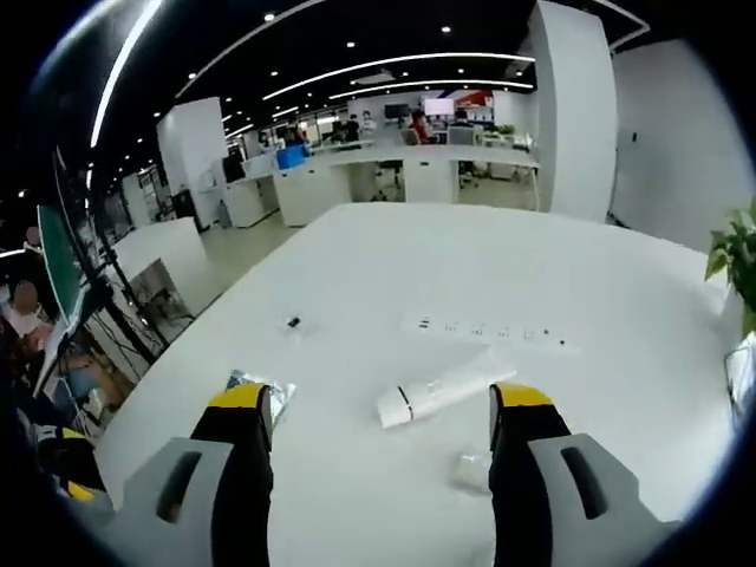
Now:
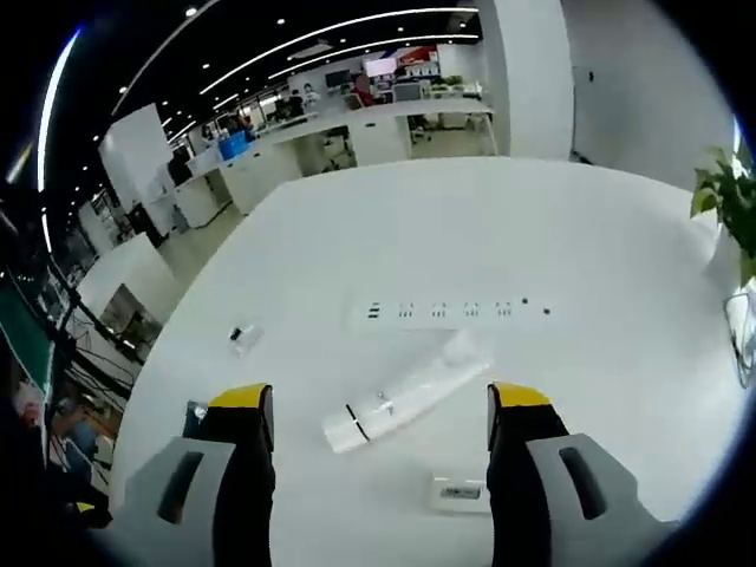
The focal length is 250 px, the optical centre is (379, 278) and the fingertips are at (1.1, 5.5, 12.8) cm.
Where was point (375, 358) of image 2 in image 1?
[422, 357]
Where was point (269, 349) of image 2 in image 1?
[325, 338]
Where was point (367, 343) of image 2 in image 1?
[413, 345]
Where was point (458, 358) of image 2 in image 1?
[488, 366]
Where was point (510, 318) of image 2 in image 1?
[533, 343]
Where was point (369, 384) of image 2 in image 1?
[413, 376]
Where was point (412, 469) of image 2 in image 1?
[446, 446]
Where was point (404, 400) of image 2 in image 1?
[443, 391]
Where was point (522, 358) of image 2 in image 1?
[539, 373]
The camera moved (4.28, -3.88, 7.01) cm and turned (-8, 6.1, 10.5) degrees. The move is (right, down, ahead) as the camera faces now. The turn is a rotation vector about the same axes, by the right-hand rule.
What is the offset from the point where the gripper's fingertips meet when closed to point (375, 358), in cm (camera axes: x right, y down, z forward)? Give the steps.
Same point in image 1: (422, 357)
Lens distortion: small
With the camera's turn undone = (422, 357) rotated by (8, -6.1, -10.5) degrees = (404, 313)
Shift in y = 313 - 358 = -45 px
Pixels from centre = 313 - 278 = 35 px
Depth = (focal length × move down - pixels from centre × move ahead) / shift = (250 × (-3.88) - 35 × 7.01) / (-45) = (-970 - 245.35) / (-45) = -1215.35 / (-45) = 27.0 cm
Right of the camera ≈ -0.5 cm
Down from the camera ≈ 9.0 cm
From the fingertips = (right, down, depth) - fingertips = (-0.5, 9.0, 27.0) - (1.1, 5.5, 12.8) = (-1.6, 3.5, 14.2) cm
Is that point where the fingertips would close? no
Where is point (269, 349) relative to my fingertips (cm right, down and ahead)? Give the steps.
Same point in image 1: (325, 338)
Lens distortion: too large to triangulate
Depth ≈ 31.2 cm
Right of the camera ≈ -15.2 cm
Down from the camera ≈ 9.7 cm
From the fingertips = (right, down, depth) - fingertips = (-15.2, 9.7, 31.2) - (1.1, 5.5, 12.8) = (-16.3, 4.2, 18.4) cm
Is that point where the fingertips would close? no
